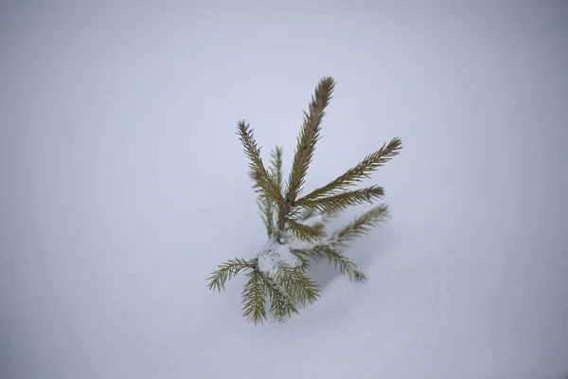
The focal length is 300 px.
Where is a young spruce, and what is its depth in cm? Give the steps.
Location: (302, 219)
Edges: (260, 321), (334, 81)
Apparent size = √((334 − 260)² + (321 − 81)²) = 251 px
Real size ≈ 21.6 cm
Depth = focal length × real size / apparent size = 300 × 21.6 / 251 = 25.8 cm
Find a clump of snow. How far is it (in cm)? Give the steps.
Location: (276, 258)
Edges: (258, 261), (293, 254)
Apparent size = √((293 − 258)² + (261 − 254)²) = 36 px
Real size ≈ 3.3 cm
Depth = focal length × real size / apparent size = 300 × 3.3 / 36 = 27.5 cm
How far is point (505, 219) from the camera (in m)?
0.33
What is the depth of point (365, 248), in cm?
32.4
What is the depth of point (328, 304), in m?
0.28
